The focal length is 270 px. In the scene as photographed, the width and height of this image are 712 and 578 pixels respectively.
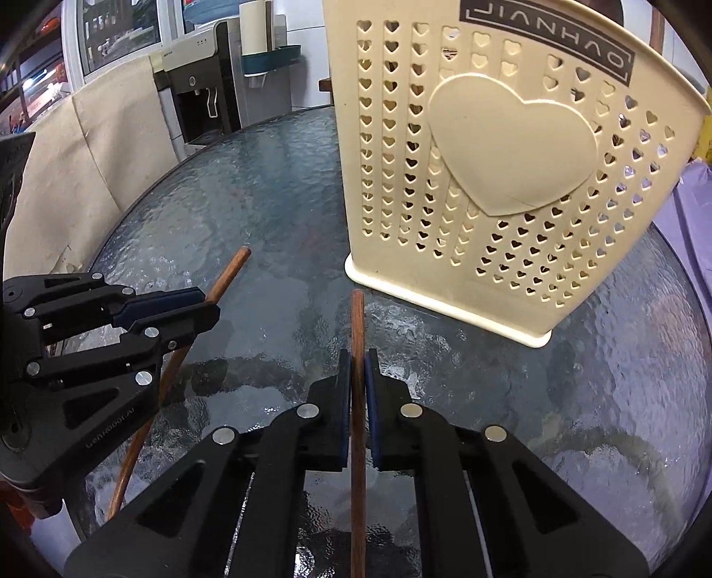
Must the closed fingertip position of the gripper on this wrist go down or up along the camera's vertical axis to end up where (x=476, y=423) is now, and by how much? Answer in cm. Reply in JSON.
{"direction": "down", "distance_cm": 2.9}

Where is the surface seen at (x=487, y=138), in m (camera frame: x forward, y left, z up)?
(0.069, -0.041, 0.046)

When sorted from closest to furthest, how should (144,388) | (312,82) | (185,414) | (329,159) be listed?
(144,388), (185,414), (329,159), (312,82)

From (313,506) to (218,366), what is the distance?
0.282 ft

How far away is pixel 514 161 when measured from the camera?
70mm

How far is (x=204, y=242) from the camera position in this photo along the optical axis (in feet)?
0.62

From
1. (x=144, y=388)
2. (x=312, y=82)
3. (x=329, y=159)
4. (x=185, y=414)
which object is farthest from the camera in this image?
(x=312, y=82)

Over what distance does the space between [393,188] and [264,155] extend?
243 mm

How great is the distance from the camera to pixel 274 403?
0.386 ft

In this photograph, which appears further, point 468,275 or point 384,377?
point 468,275

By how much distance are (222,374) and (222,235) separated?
0.11m

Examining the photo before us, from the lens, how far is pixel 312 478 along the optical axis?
0.317ft

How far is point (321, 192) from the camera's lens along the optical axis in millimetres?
224

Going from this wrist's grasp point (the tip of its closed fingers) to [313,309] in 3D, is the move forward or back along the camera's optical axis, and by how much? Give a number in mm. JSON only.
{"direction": "forward", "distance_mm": 22}

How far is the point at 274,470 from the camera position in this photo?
0.05 meters

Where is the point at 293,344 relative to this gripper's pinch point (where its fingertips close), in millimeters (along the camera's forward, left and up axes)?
(8, 34, 6)

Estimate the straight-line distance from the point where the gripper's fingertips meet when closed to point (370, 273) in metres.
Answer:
0.05

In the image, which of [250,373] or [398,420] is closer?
[398,420]

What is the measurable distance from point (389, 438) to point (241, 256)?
14.7 centimetres

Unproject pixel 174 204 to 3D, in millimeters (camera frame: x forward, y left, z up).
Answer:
(229, 188, 85)

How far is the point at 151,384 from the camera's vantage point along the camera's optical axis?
0.241 feet

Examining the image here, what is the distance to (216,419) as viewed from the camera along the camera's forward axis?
0.11m

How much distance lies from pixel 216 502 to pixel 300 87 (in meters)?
1.00

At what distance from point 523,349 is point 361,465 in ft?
0.35

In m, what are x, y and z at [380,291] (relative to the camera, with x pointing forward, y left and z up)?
(0.157, -0.014, -0.003)

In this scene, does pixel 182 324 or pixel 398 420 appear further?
pixel 182 324

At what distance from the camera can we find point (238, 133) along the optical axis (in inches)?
13.52
